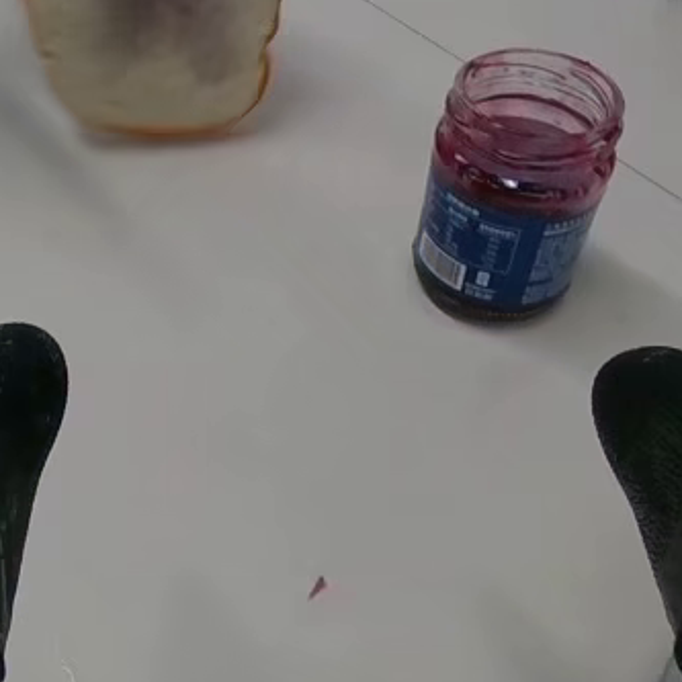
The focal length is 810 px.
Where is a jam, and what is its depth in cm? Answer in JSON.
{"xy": [525, 156], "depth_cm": 24.8}
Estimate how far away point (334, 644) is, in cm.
22.2
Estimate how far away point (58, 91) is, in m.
0.369
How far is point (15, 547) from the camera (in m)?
0.085
